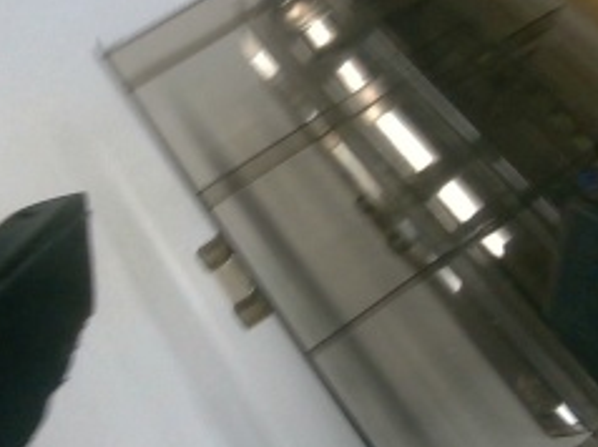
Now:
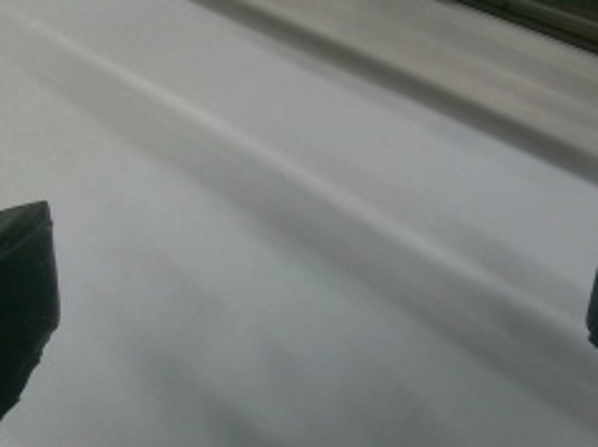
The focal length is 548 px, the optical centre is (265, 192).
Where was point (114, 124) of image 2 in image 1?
[138, 284]
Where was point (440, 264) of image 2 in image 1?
out of view
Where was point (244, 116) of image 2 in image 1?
[222, 311]
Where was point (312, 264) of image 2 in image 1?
[220, 444]
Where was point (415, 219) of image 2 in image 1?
[294, 436]
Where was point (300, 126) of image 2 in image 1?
[253, 334]
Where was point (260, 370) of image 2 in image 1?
out of view
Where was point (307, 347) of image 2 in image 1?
out of view
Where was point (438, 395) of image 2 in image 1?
out of view
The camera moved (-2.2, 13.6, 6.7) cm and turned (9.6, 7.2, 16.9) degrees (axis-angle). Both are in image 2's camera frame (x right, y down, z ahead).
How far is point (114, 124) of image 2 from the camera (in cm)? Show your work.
Match in image 1: (138, 284)
Lens distortion: small
Corrected for the turn = (138, 284) rotated by (-9.6, -7.2, -16.9) degrees = (105, 433)
Parallax in y = 433 - 124 = 309 px
Pixels from centre = 433 - 192 = 241 px
Depth = (focal length * move down - pixels from centre * move ahead) / parallax = (548 * 13.6 - 241 * 6.7) / 309 = (7452.8 - 1614.7) / 309 = 5838.1 / 309 = 18.9 cm
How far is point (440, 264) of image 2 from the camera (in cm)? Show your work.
Match in image 1: out of view, so can't triangulate
Depth ~ 14.8 cm
